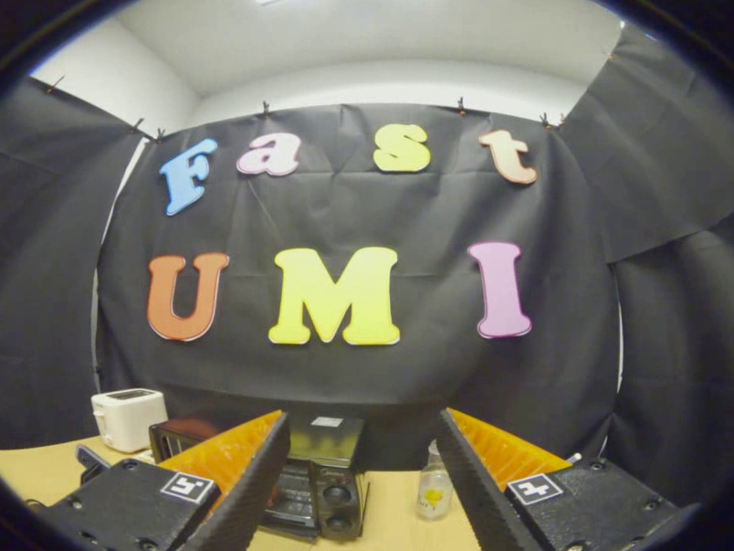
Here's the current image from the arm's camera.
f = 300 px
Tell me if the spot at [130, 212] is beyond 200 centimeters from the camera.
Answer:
No.
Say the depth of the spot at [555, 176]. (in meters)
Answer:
0.856 meters.
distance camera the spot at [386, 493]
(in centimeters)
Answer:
44.0 centimeters.
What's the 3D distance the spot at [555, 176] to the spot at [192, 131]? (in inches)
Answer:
60.3 inches.
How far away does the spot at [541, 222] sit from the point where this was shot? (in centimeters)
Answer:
80.0 centimeters.
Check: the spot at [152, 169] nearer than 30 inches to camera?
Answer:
No.
